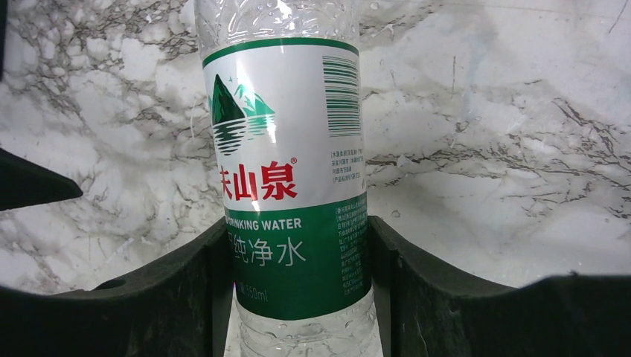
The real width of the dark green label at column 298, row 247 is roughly 4.8 centimetres.
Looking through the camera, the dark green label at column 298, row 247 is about 10.6 centimetres away.
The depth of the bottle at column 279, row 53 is 9.9 centimetres.
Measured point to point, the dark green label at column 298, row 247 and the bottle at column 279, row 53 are 6.1 centimetres apart.
